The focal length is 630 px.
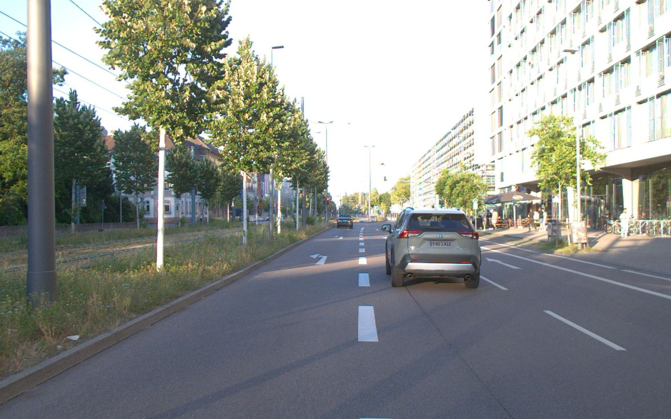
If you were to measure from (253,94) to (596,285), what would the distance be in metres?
13.5

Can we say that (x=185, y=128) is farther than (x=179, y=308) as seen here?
Yes

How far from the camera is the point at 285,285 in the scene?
43.7 feet

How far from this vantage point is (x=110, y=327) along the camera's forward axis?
756cm

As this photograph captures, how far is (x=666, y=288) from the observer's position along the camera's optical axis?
13.8m

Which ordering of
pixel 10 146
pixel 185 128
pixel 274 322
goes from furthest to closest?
pixel 10 146 > pixel 185 128 > pixel 274 322

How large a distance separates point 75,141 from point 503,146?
58.2 m

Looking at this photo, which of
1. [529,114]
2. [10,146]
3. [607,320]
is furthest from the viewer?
[529,114]

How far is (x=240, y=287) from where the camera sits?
1281 cm

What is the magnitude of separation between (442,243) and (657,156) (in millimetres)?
28348

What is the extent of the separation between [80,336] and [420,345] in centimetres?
385

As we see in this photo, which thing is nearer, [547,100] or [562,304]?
[562,304]

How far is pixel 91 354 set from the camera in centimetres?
652

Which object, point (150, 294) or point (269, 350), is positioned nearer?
point (269, 350)

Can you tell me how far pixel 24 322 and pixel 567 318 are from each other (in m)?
7.41

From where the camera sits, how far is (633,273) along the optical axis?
56.8 feet

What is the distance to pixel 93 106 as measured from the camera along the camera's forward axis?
33750 millimetres

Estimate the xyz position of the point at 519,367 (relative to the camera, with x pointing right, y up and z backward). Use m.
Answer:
(1.85, -1.51, -6.29)

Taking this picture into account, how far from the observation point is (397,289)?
12.8m

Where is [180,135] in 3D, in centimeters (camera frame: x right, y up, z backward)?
(-330, 150, -1332)

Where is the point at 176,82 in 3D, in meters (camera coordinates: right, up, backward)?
(-3.31, 2.52, -13.01)

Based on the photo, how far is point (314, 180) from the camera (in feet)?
173

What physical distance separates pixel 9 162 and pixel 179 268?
143ft
